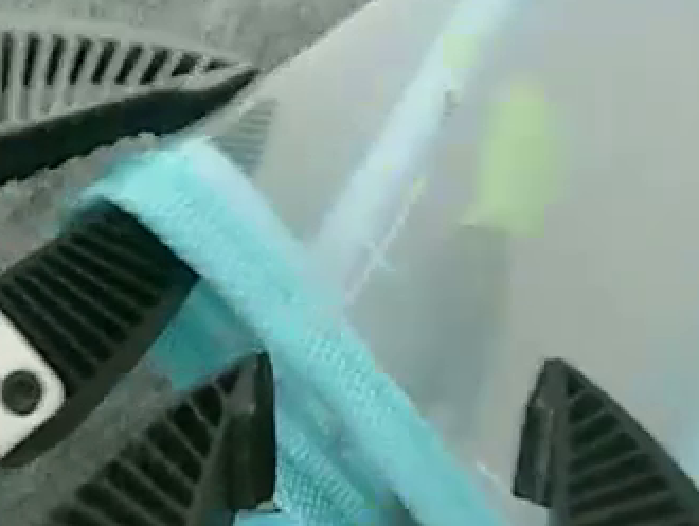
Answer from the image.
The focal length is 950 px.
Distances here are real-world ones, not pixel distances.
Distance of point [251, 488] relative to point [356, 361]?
The distance separating point [356, 361] and point [251, 488] is roughly 3.7 centimetres.
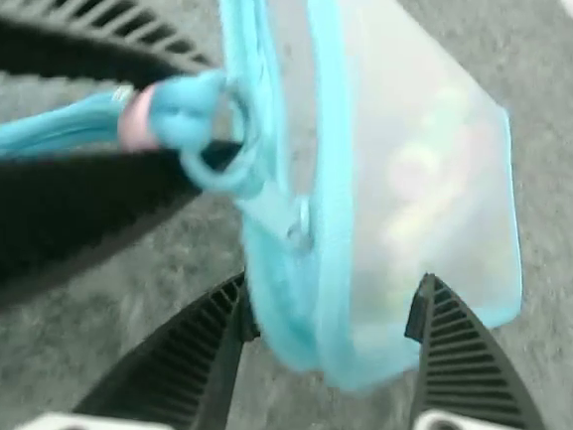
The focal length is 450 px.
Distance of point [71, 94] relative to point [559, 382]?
The distance separating point [559, 382] and point [71, 94] is roughly 31.7 centimetres.
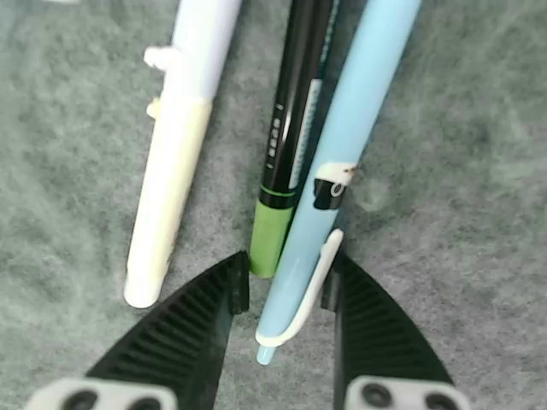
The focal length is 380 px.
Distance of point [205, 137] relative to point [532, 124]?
The distance separating point [532, 124] and point [205, 137] is roughly 8.7 centimetres.
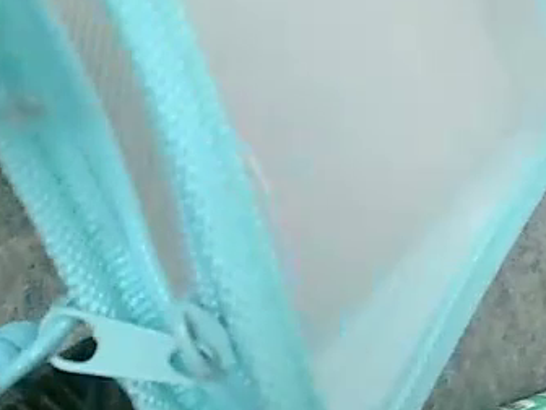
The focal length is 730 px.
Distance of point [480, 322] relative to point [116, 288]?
The distance separating point [116, 288] and point [480, 322] is roughly 16.9 centimetres.
